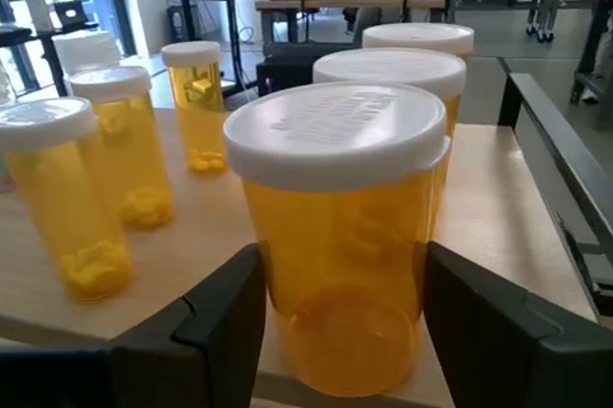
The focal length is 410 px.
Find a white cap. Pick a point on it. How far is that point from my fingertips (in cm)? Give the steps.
Where the fingertips would meet: pixel (347, 259), depth ≈ 10.9 cm
White cap: pixel (331, 137), depth ≈ 7.7 cm
Ahead = object depth − fingertip depth = 7.7 − 10.9 = -3.2 cm
Right of the fingertips ≈ -0.6 cm
Down from the fingertips ≈ -2.8 cm
Total distance = √(ahead² + right² + down²) = √((-3.2)² + (-0.6)² + (-2.8)²) = 4.3 cm
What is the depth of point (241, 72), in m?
3.432
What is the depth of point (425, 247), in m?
0.096
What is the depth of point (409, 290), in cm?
9.4
